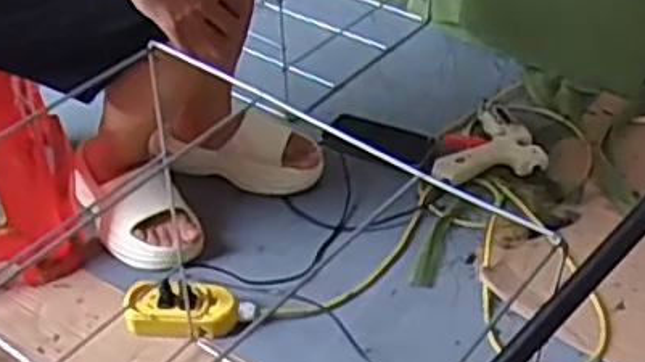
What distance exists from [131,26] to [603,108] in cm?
79.6

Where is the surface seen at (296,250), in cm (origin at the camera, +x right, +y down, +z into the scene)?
(-3.3, 9.0, 117.7)

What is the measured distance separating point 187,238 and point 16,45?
0.328m

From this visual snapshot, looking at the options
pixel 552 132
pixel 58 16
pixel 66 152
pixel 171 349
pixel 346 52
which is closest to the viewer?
pixel 58 16

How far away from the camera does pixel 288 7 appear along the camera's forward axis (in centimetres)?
164.9

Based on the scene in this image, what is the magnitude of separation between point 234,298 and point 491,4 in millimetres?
1220

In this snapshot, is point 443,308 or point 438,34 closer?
point 443,308

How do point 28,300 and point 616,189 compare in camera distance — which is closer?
point 28,300

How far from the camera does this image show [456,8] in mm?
1505

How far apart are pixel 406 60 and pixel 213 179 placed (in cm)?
41.9

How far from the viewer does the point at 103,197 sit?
3.772ft

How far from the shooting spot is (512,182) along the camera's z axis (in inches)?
48.50

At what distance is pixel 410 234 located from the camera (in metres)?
1.146

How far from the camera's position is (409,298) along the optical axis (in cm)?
109.8

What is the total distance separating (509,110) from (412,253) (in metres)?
0.362

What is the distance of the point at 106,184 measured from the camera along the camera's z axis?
3.756ft

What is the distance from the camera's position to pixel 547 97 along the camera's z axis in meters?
1.350

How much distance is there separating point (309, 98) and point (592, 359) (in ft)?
2.061

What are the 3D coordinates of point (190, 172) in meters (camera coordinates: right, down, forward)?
(-0.180, -0.011, 1.243)

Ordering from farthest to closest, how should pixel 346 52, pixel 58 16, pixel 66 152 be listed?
pixel 346 52 > pixel 66 152 > pixel 58 16

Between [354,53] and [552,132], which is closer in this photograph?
[552,132]

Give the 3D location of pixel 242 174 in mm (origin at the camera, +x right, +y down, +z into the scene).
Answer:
(-109, -9, 1230)

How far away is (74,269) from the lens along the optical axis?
1.147 m
